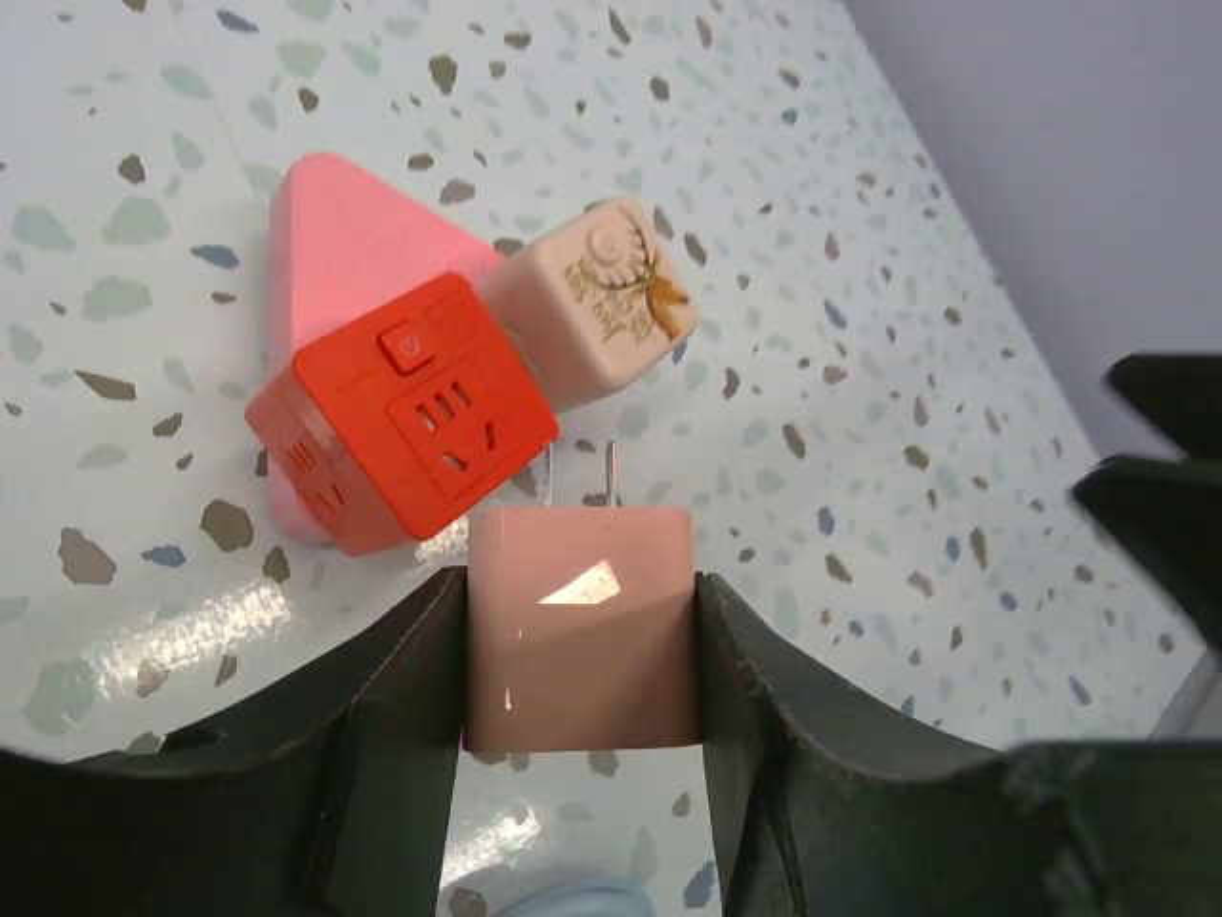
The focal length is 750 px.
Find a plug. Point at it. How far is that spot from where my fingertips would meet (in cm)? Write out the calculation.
Where the fingertips would meet: pixel (581, 587), depth ≈ 14.8 cm
Plug: pixel (583, 663), depth ≈ 12.5 cm
Forward = object depth − fingertip depth = 12.5 − 14.8 = -2.3 cm
Right of the fingertips ≈ 0.1 cm
Down from the fingertips ≈ 0.9 cm
Total distance = √(forward² + right² + down²) = √((-2.3)² + 0.1² + 0.9²) = 2.5 cm
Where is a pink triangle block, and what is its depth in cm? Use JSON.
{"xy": [354, 243], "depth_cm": 25.9}
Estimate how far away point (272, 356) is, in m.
0.254
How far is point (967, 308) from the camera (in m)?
0.537
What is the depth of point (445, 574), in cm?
13.9
